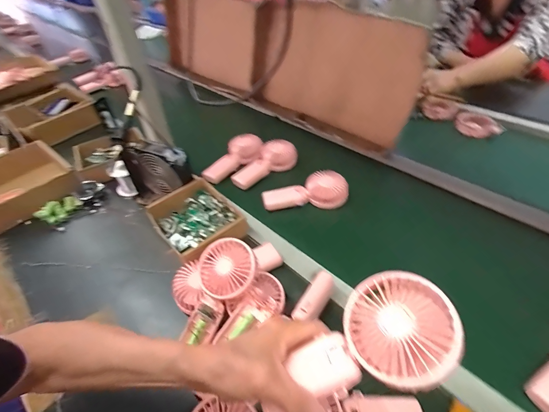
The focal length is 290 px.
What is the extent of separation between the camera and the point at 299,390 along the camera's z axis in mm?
245

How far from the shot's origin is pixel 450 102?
0.844 m

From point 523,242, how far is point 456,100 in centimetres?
43.2

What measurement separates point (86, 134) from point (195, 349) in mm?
849

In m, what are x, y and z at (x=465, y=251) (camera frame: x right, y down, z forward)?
(0.469, 0.111, 0.709)

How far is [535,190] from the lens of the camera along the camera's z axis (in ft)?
3.121

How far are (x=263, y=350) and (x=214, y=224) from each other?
1.122 feet

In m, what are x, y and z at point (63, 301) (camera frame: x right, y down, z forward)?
(-0.373, 0.168, 0.511)

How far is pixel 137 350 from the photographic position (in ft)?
0.967

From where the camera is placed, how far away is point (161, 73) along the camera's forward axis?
115.8 centimetres

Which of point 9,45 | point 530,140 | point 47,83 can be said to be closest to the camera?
point 530,140

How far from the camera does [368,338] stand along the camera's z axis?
9.63 inches

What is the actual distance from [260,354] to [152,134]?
1.708 ft

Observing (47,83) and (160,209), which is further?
(47,83)

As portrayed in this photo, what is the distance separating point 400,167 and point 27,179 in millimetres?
946

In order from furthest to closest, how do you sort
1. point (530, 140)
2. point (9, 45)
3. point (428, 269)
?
1. point (9, 45)
2. point (530, 140)
3. point (428, 269)

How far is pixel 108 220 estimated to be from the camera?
2.046 feet

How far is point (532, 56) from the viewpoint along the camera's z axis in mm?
796

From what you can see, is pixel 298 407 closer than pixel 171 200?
Yes

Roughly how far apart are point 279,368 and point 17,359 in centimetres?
27.0

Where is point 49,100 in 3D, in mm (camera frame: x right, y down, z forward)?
(-701, -329, 902)

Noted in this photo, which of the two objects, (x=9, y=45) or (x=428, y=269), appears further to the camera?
(x=9, y=45)

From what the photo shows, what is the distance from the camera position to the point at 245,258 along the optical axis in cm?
42.7
